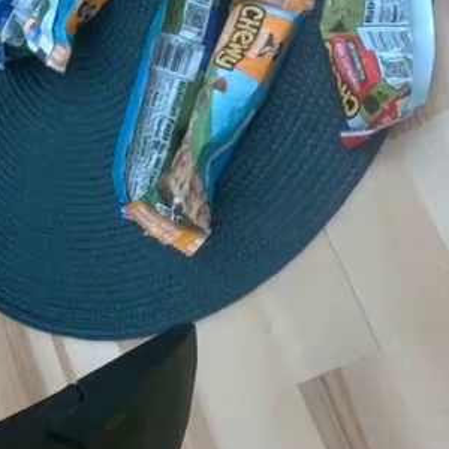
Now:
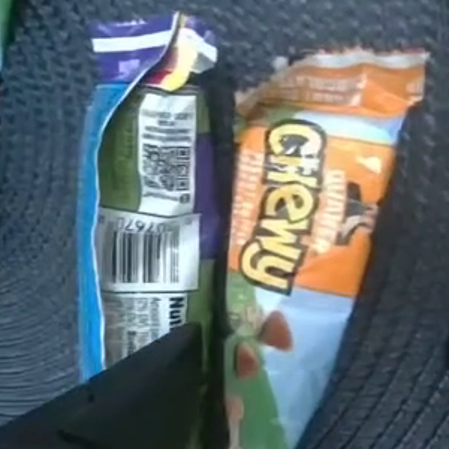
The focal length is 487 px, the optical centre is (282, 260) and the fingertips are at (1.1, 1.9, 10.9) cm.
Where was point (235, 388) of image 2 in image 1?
[197, 108]
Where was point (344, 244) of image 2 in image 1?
[260, 56]
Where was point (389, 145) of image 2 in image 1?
[290, 22]
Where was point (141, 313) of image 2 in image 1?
[164, 83]
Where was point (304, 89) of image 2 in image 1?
out of view
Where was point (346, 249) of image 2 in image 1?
[261, 58]
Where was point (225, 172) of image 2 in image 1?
[220, 25]
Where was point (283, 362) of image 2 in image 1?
[221, 97]
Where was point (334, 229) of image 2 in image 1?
[258, 50]
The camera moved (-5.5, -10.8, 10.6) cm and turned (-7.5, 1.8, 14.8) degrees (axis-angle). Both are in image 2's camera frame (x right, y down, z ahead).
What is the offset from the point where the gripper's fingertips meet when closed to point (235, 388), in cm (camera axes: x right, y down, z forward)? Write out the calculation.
Match in image 1: (197, 108)
Lens distortion: small
With the camera's turn undone = (197, 108) rotated by (7.5, -1.8, -14.8) degrees = (130, 65)
Shift in y = 65 − 388 = -323 px
Pixels from centre = 65 − 260 = -195 px
Depth = (focal length × move down − pixels from centre × move ahead) / shift = (487 × (-10.8) − (-195) × 10.6) / (-323) = (-5259.6 − (-2067)) / (-323) = -3192.6 / (-323) = 9.9 cm
Right of the camera = (x − centre x) × depth / focal length = (235 − 282) × 9.9 / 487 = -1.0 cm
Down from the camera = (y − centre y) × depth / focal length = (388 − 260) × 9.9 / 487 = 2.6 cm
From the fingertips = (right, down, depth) − fingertips = (-1.0, 2.6, 9.9) − (1.1, 1.9, 10.9) = (-2.1, 0.7, -1.0) cm
Between the fingers? maybe
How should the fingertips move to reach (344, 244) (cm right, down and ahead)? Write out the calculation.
Match in image 1: (260, 56)
Lens distortion: small
With the camera's turn undone = (260, 56) rotated by (7.5, -1.8, -14.8) degrees = (179, -8)
Shift in y = -8 − 244 = -252 px
Pixels from centre = -8 − 260 = -268 px
Depth = (focal length × move down − pixels from centre × move ahead) / shift = (487 × (-10.8) − (-268) × 10.6) / (-252) = (-5259.6 − (-2840.8)) / (-252) = -2418.8 / (-252) = 9.6 cm
Right of the camera = (x − centre x) × depth / focal length = (344 − 282) × 9.6 / 487 = 1.2 cm
Down from the camera = (y − centre y) × depth / focal length = (244 − 260) × 9.6 / 487 = -0.3 cm
From the fingertips = (right, down, depth) − fingertips = (1.2, -0.3, 9.6) − (1.1, 1.9, 10.9) = (0.1, -2.2, -1.3) cm
Between the fingers? no
